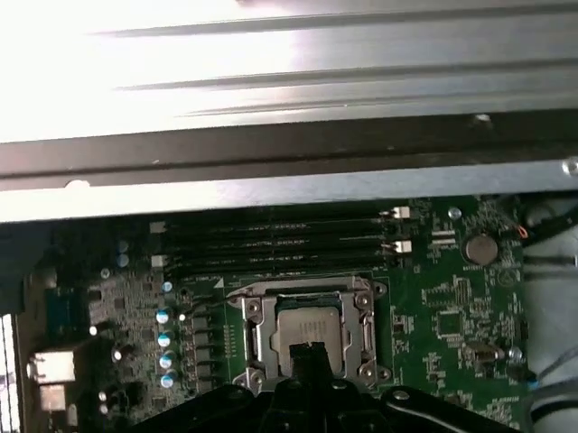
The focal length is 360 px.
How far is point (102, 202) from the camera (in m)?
0.082
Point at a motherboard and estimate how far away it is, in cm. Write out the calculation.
Location: (177, 306)
Edge pixels: (47, 316), (523, 311)
Apparent size = √((523 - 47)² + (316 - 311)²) = 476 px
Actual size ≈ 30.5 cm
Distance = focal length × actual size / apparent size = 360 × 30.5 / 476 = 23.1 cm
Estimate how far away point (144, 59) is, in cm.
25.2
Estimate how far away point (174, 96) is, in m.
0.253
